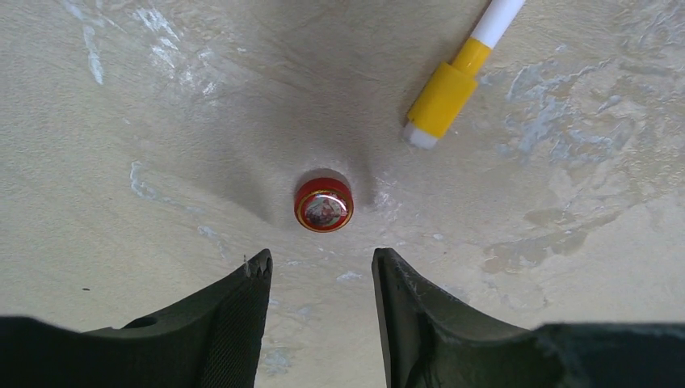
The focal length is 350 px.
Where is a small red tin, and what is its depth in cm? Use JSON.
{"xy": [324, 206], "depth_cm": 14.8}
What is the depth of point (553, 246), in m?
0.189
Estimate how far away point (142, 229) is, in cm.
15.6
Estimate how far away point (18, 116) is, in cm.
12.2
